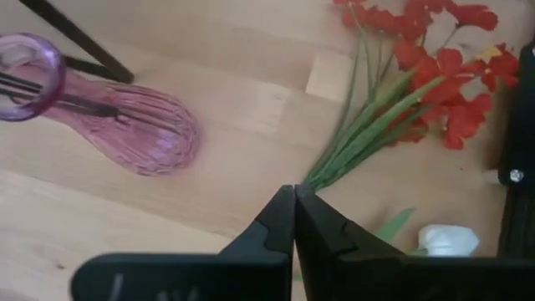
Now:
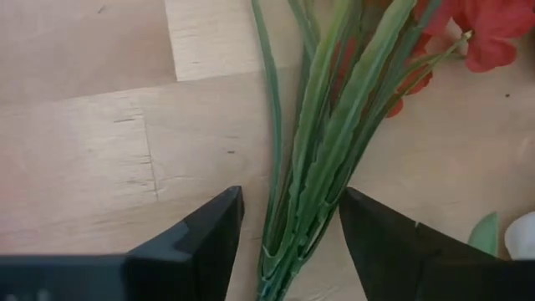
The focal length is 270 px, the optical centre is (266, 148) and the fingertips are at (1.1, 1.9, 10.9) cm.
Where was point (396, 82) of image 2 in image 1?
[397, 132]
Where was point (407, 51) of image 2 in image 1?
[408, 122]
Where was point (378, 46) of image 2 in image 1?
[392, 113]
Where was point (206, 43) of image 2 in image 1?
[325, 80]
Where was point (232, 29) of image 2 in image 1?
[340, 80]
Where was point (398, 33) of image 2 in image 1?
[402, 111]
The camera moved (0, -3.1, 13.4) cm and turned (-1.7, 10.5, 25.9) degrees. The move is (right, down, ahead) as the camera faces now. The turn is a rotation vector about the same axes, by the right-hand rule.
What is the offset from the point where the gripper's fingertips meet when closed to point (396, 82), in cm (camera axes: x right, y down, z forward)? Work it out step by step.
In image 1: (397, 132)
Lens distortion: small
Without the rotation = (397, 132) rotated by (1.7, -10.5, -25.9) degrees = (322, 84)
Disparity in x = 322 − 396 = -74 px
Pixels from centre = 322 − 266 = 56 px
Depth = (focal length × move right − pixels from centre × move ahead) ÷ disparity = (270 × 0 − 56 × 13.4) ÷ (-74) = (0 − 750.4) ÷ (-74) = -750.4 ÷ (-74) = 10.1 cm
Right of the camera = (x − centre x) × depth ÷ focal length = (396 − 266) × 10.1 ÷ 270 = 4.9 cm
Down from the camera = (y − centre y) × depth ÷ focal length = (82 − 148) × 10.1 ÷ 270 = -2.5 cm
From the fingertips = (right, down, depth) − fingertips = (4.9, -2.5, 10.1) − (1.1, 1.9, 10.9) = (3.8, -4.4, -0.8) cm
Between the fingers? no
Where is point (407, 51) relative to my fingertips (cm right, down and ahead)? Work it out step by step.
In image 1: (408, 122)
Lens distortion: small
Without the rotation = (408, 122) rotated by (1.7, -10.5, -25.9) degrees = (327, 71)
Disparity in x = 327 − 407 = -80 px
Pixels from centre = 327 − 266 = 61 px
Depth = (focal length × move right − pixels from centre × move ahead) ÷ disparity = (270 × 0 − 61 × 13.4) ÷ (-80) = (0 − 817.4) ÷ (-80) = -817.4 ÷ (-80) = 10.2 cm
Right of the camera = (x − centre x) × depth ÷ focal length = (407 − 266) × 10.2 ÷ 270 = 5.3 cm
Down from the camera = (y − centre y) × depth ÷ focal length = (51 − 148) × 10.2 ÷ 270 = -3.7 cm
From the fingertips = (right, down, depth) − fingertips = (5.3, -3.7, 10.2) − (1.1, 1.9, 10.9) = (4.2, -5.6, -0.7) cm
Between the fingers? no
